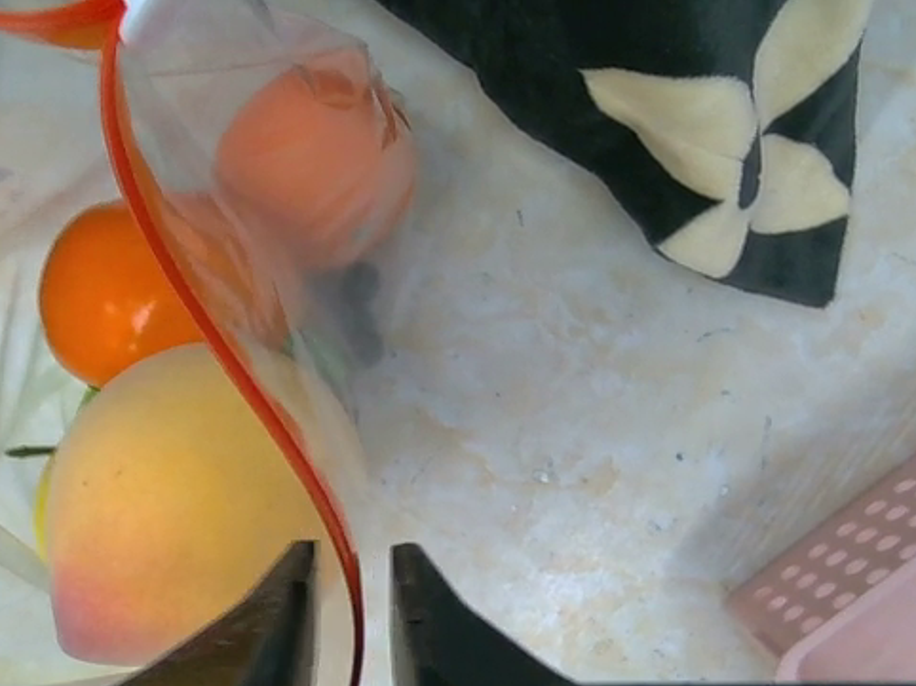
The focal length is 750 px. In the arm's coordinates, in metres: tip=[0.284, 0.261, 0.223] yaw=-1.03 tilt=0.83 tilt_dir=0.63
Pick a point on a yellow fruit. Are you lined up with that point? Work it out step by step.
Yellow fruit: pixel (177, 502)
Spot straight below the gripper: (400, 465)
Error right in the image ≈ -0.039 m
Error up in the image ≈ 0.006 m (measured in the arm's xy plane; from this camera angle, the point appears below the landing spot)
Image right, in the arm's axes = (cos(yaw), sin(yaw)) = (cos(-1.03), sin(-1.03)) = (0.515, -0.857)
Image up, in the arm's axes = (-sin(yaw), cos(yaw)) = (0.857, 0.515)
Move = error right * image right + error up * image up = -0.039 * (0.515, -0.857) + 0.006 * (0.857, 0.515) = (-0.015, 0.037) m
Goal = tip + move = (0.284, 0.261) + (-0.015, 0.037) = (0.269, 0.298) m
Distance to move = sqrt((-0.015)^2 + 0.037^2) = 0.040 m
Lined up (within 0.02 m)? 0.040 >= 0.02, so no
